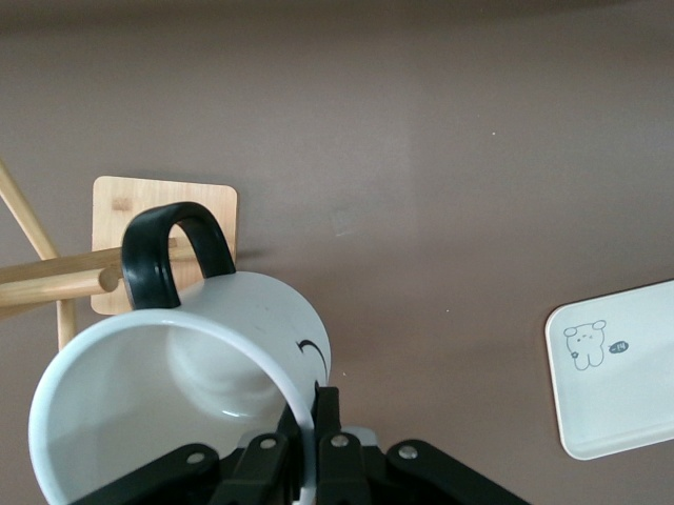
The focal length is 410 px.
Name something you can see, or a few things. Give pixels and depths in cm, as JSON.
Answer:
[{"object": "cup", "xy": [225, 316], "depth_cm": 13.2}]

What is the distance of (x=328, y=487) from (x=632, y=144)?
1.984 feet

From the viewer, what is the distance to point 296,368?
0.139 m

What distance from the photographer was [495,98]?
49.9 cm

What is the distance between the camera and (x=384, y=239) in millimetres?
502

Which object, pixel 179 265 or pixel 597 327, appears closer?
pixel 179 265

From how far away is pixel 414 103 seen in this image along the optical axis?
19.30 inches

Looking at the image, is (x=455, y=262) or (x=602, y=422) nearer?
(x=455, y=262)

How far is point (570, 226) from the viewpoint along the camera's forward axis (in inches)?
20.55

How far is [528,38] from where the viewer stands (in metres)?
0.496

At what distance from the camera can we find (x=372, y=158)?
1.614ft

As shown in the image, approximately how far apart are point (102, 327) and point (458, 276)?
448mm

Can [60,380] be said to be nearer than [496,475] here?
Yes

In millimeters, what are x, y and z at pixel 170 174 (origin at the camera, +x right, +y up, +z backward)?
(-198, 97, -473)

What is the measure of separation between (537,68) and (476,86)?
82mm

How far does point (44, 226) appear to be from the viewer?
1.530 ft

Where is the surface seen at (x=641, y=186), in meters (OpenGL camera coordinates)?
(0.392, 0.092, -0.526)

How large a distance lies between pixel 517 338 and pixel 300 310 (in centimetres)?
43.8
